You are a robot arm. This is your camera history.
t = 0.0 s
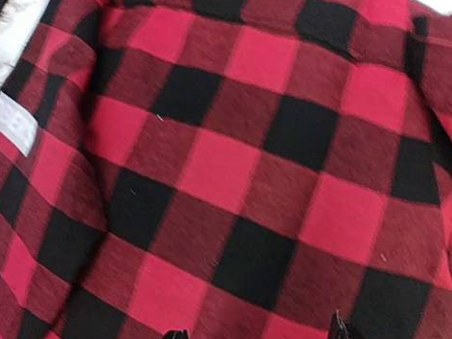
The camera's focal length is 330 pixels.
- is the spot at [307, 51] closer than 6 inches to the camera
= no
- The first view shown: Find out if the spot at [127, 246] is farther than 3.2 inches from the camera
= yes
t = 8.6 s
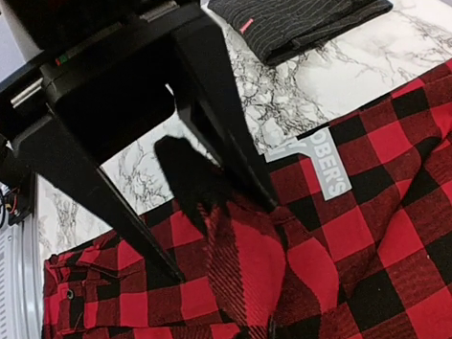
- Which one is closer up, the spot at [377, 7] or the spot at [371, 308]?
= spot at [371, 308]
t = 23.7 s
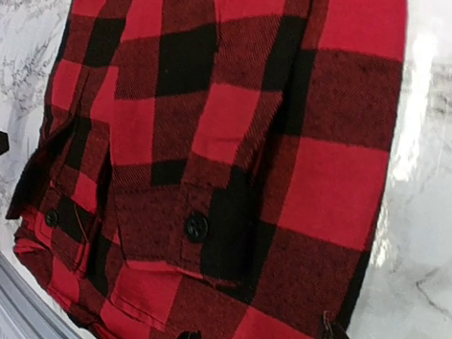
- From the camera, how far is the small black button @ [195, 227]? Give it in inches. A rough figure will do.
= 6
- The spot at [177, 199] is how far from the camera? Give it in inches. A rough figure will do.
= 6
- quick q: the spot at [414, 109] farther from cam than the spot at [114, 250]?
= no
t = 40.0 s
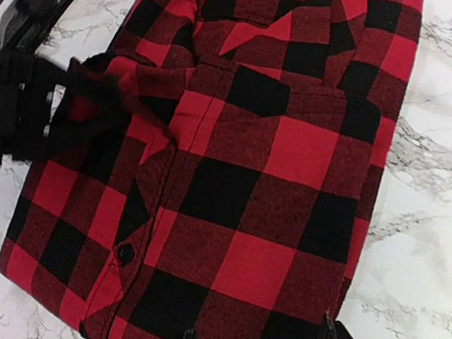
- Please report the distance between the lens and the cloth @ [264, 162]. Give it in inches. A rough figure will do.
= 8
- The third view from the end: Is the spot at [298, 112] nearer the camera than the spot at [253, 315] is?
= no
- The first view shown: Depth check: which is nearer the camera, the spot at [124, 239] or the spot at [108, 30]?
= spot at [124, 239]
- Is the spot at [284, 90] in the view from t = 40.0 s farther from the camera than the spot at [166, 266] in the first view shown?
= yes
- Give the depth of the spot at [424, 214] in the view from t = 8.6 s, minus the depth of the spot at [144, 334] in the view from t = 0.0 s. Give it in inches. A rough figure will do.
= 3
